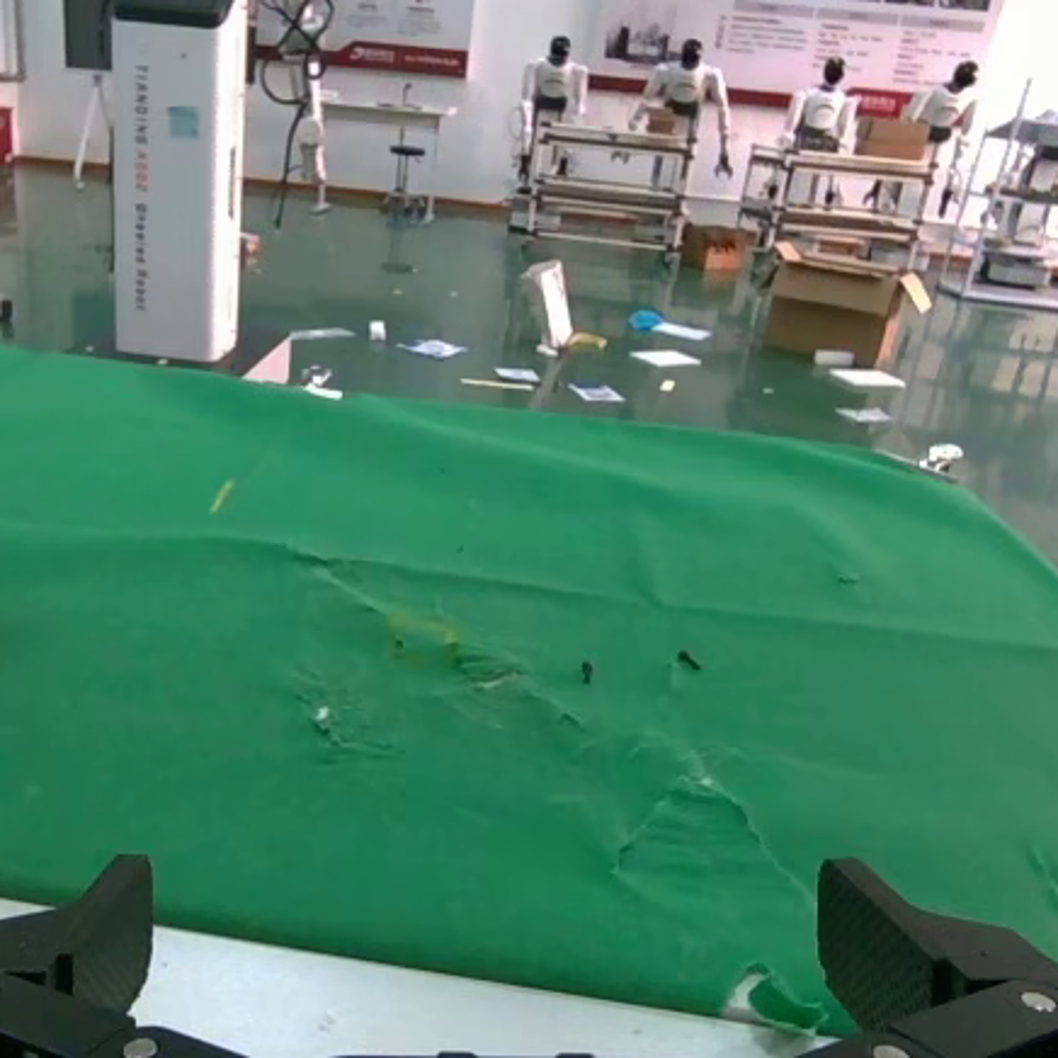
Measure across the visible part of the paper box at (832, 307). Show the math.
Actual span ≈ 55.3 cm
Edges: (772, 295), (898, 322)
Span in the image = √((898 - 772)² + (322 - 295)²) = 129 px
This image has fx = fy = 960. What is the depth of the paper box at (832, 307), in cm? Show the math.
Distance from the camera = focal length · actual span / span in the image = 960 · 55.3 / 129 = 411.5 cm
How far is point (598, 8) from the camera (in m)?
7.94
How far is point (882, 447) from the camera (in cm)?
338.8
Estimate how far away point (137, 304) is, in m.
2.54
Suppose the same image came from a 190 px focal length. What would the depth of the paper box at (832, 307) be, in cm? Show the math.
Distance from the camera = focal length · actual span / span in the image = 190 · 55.3 / 129 = 81.4 cm
